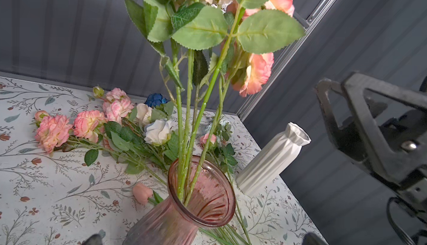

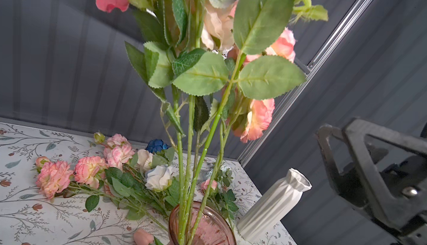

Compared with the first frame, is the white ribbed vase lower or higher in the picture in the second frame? lower
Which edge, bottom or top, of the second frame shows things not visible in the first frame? top
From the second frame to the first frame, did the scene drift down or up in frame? up
